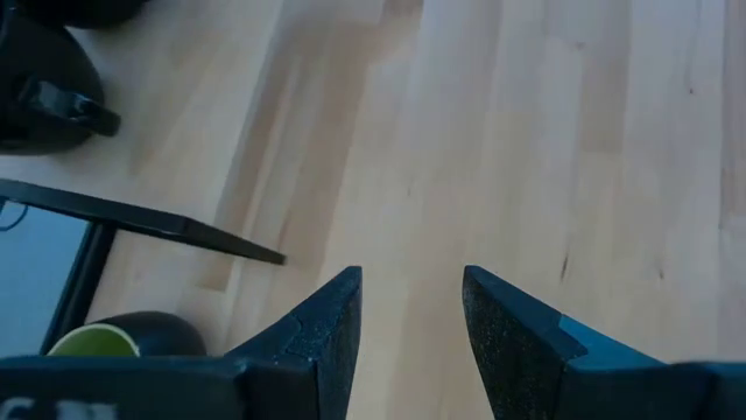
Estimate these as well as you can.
Input: The handle, left of the hand or right of it?
Output: left
Input: Would the handle remain out ahead of the end effector after it moves 31cm forward? Answer yes or no.
Output: No
